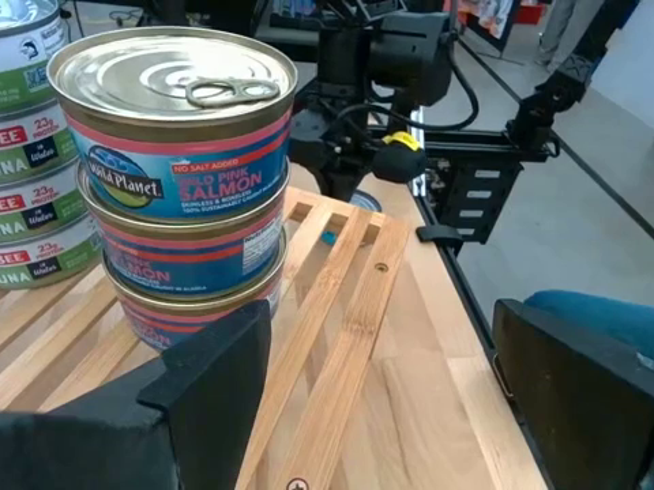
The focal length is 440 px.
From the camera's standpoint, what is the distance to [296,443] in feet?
0.634

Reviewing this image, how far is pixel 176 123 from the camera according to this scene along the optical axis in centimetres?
13.7

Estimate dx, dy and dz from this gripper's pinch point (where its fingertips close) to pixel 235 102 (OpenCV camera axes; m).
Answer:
(-0.046, -0.070, 0.046)

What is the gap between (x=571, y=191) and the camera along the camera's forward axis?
237.2 cm

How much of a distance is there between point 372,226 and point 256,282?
0.452 ft

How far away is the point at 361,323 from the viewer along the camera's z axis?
0.247 meters

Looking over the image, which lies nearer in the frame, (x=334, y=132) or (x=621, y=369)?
(x=621, y=369)

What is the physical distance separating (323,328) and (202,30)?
0.531 ft

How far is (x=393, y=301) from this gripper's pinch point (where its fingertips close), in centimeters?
38.9

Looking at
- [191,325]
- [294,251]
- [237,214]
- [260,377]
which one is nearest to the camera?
[260,377]

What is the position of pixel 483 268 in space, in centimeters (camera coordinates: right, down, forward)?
(64.1, 9.8, 178.8)

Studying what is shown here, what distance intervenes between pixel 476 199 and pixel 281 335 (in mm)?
649

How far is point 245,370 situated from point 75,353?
17.3 centimetres

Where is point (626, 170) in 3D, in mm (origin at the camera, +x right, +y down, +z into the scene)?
(1846, -459, 2643)

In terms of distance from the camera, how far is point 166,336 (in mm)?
203

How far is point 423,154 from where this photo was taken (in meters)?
0.451

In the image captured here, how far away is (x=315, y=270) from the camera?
0.287 meters

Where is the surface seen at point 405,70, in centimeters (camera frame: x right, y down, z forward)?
(7.3, -16.1, 40.5)

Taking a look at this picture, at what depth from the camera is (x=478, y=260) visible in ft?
6.006

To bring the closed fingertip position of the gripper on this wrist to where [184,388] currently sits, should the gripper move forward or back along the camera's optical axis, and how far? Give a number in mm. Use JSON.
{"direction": "back", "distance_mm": 44}

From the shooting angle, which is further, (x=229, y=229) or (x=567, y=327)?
(x=229, y=229)

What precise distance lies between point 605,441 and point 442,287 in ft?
1.503

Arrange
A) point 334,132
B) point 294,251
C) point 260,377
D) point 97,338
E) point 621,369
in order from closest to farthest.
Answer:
point 621,369
point 260,377
point 97,338
point 294,251
point 334,132

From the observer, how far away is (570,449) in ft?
0.249

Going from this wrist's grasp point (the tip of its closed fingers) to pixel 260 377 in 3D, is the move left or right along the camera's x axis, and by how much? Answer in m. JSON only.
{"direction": "left", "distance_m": 0.028}

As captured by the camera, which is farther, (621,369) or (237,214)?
(237,214)

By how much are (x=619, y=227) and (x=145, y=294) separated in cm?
249.4
